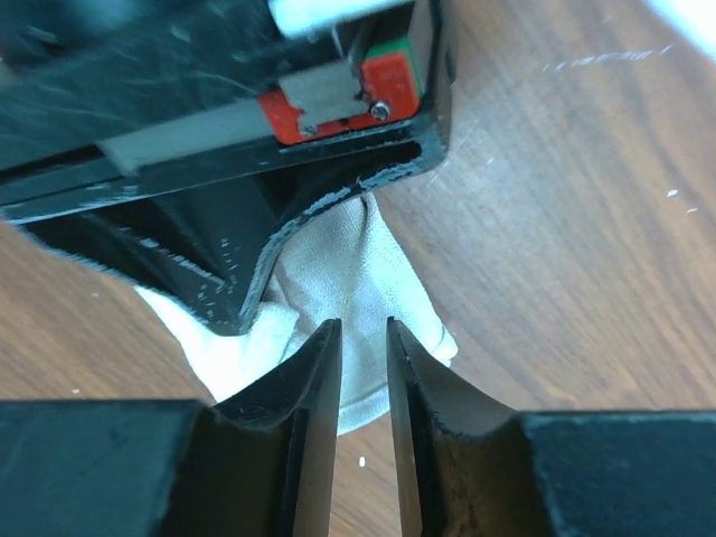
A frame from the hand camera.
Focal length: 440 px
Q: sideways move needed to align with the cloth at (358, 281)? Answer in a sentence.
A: The off-center distance of the cloth at (358, 281) from the gripper centerline is 0.2 centimetres left.
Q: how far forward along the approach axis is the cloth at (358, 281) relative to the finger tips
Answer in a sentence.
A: The remaining forward travel before the fingers are even with the cloth at (358, 281) is 2.3 centimetres.
